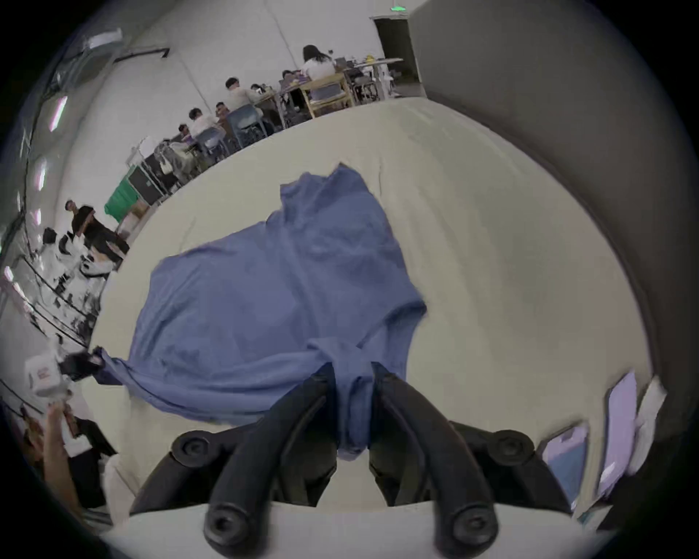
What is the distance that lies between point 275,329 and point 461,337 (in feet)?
0.738

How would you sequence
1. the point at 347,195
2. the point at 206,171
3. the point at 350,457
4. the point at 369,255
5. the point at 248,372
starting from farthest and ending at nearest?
1. the point at 206,171
2. the point at 347,195
3. the point at 369,255
4. the point at 248,372
5. the point at 350,457

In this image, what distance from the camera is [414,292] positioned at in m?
0.233

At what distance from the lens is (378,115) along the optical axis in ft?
2.162

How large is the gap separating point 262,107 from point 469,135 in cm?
315.5

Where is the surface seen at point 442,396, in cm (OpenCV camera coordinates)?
(9.2, 11.6, 17.1)

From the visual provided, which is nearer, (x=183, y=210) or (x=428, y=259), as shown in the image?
(x=428, y=259)

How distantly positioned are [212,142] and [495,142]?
3.673m

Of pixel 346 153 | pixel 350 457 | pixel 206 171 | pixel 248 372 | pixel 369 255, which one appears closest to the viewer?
pixel 350 457

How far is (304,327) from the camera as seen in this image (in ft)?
0.813

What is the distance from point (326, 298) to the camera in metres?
0.263

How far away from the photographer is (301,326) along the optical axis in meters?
0.249

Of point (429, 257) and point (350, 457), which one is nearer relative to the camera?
point (350, 457)

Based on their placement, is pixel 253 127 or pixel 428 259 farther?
pixel 253 127

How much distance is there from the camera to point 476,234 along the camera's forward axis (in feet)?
0.841

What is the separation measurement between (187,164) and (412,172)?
4007 mm

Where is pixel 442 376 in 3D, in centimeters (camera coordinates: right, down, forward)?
(9.4, 9.7, 18.2)

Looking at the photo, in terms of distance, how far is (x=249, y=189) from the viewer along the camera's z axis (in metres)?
0.530

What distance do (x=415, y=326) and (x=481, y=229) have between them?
0.581 ft

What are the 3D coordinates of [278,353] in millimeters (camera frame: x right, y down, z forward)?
(-86, 90, 233)

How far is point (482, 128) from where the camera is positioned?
43.3 centimetres

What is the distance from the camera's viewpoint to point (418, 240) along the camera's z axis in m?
0.277

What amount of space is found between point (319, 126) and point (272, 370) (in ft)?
3.103
